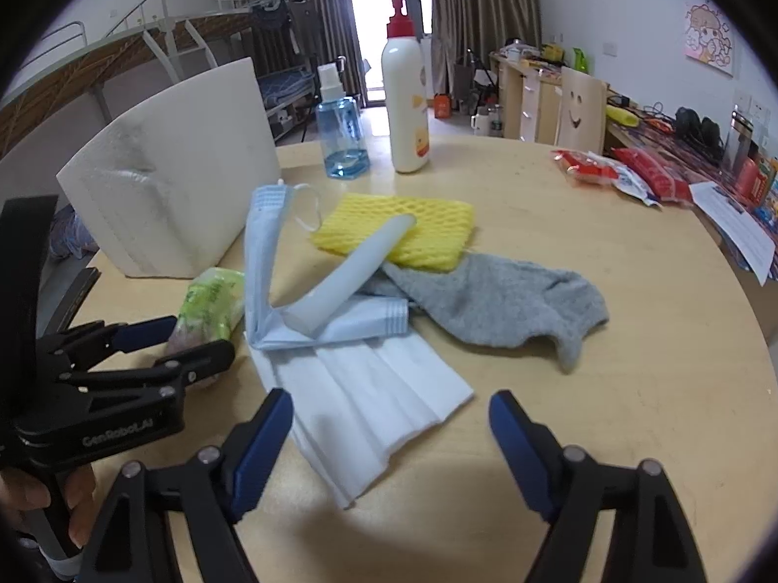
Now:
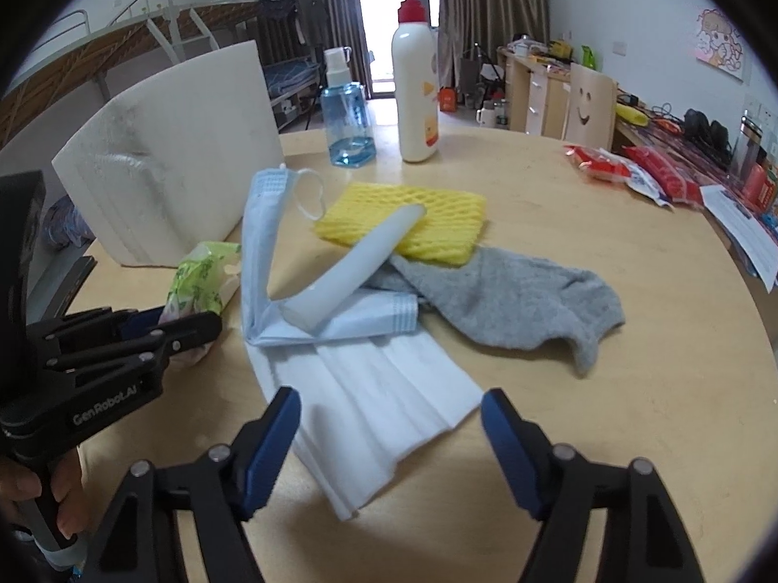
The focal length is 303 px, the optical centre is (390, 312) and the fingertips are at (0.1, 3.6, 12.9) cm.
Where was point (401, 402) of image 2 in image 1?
[395, 398]
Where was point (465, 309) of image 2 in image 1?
[453, 311]
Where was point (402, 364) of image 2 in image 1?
[395, 364]
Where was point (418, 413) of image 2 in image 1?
[410, 408]
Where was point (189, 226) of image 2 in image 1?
[192, 236]
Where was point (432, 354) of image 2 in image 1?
[423, 353]
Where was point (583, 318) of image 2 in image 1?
[566, 317]
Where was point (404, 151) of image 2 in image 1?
[396, 162]
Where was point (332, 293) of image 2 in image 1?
[330, 299]
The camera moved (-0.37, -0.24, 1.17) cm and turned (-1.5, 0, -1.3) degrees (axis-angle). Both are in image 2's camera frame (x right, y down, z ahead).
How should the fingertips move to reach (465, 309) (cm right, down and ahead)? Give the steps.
In image 1: (453, 311)
Lens distortion: small
Without the rotation = (453, 311) rotated by (1.5, 0, 1.3) degrees = (453, 304)
Parallax in x = 453 − 465 = -12 px
Pixels from centre = 453 − 390 = 63 px
Depth = (focal length × move right − pixels from centre × move ahead) ÷ parallax = (303 × (-0.37) − 63 × 1.17) ÷ (-12) = (-112.11 − 73.71) ÷ (-12) = -185.82 ÷ (-12) = 15.5 cm
Right of the camera = (x − centre x) × depth ÷ focal length = (465 − 390) × 15.5 ÷ 303 = 3.8 cm
Down from the camera = (y − centre y) × depth ÷ focal length = (309 − 312) × 15.5 ÷ 303 = -0.2 cm
From the fingertips = (right, down, depth) − fingertips = (3.8, -0.2, 15.5) − (0.1, 3.6, 12.9) = (3.7, -3.8, 2.6) cm
Between the fingers? no
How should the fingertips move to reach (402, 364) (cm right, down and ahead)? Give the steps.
In image 1: (395, 364)
Lens distortion: small
Without the rotation = (395, 364) rotated by (1.5, 0, 1.3) degrees = (394, 356)
Parallax in x = 394 − 402 = -8 px, too small to triangulate
Depth by eye ≈ 13.9 cm
Right of the camera = (x − centre x) × depth ÷ focal length = (402 − 390) × 13.9 ÷ 303 = 0.6 cm
Down from the camera = (y − centre y) × depth ÷ focal length = (364 − 312) × 13.9 ÷ 303 = 2.4 cm
From the fingertips = (right, down, depth) − fingertips = (0.6, 2.4, 13.9) − (0.1, 3.6, 12.9) = (0.5, -1.2, 1.0) cm
Between the fingers? maybe
